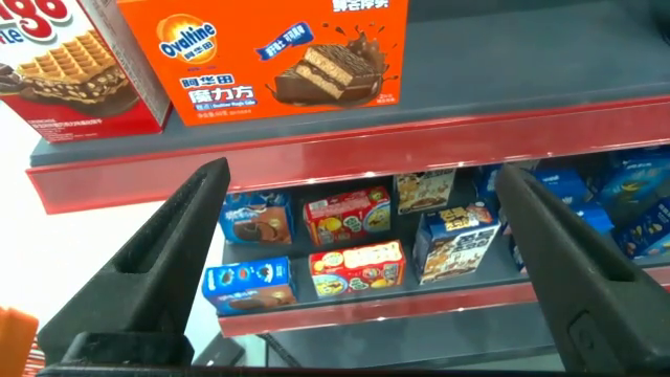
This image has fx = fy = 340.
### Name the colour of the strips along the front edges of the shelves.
The strips are red.

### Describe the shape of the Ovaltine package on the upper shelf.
It is a rectangular box.

### What's the distance from my viewpoint to the point at (429, 47), in millimetres? Return JSON.
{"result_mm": 322}

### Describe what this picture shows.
A gripper's two dark fingers reach toward store-style shelves holding colourful boxes of packaged snacks.

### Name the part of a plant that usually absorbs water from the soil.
The roots usually absorb water from the soil.

### depth from camera for the orange box at pixel (277, 58)
Give it in millimetres. Return JSON.
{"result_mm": 233}

### Now determine: the point at (356, 24) or the point at (541, 68), which is farther from the camera? Return JSON.
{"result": "point at (541, 68)"}

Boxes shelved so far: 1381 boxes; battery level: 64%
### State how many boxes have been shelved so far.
1381 boxes

